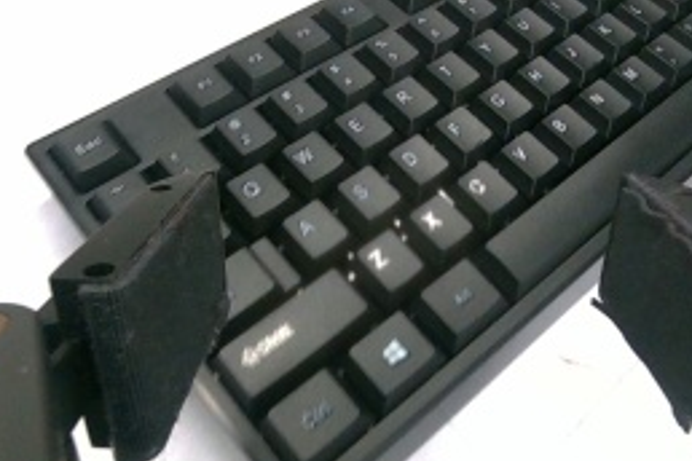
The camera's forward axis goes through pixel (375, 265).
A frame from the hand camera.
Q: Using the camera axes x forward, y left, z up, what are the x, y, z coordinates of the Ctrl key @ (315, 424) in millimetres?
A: 132, 14, -36
